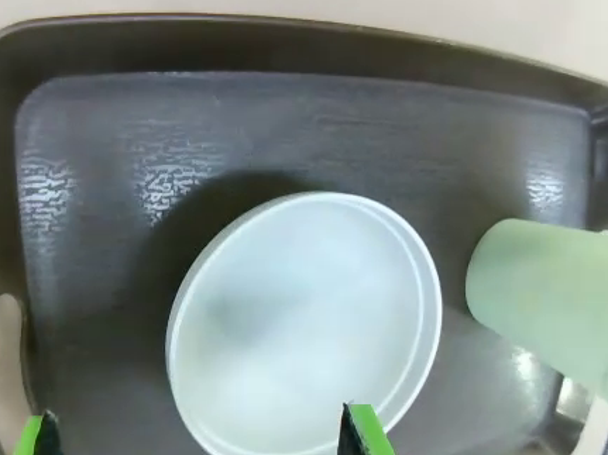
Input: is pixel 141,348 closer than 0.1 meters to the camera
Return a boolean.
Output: false
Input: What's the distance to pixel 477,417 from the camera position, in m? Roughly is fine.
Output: approximately 0.32 meters
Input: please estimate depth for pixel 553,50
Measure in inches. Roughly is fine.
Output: approximately 12 inches
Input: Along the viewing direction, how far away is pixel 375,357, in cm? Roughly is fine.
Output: approximately 22 centimeters
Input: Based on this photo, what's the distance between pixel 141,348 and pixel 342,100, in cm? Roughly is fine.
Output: approximately 14 centimeters
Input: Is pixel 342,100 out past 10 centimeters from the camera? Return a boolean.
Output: true
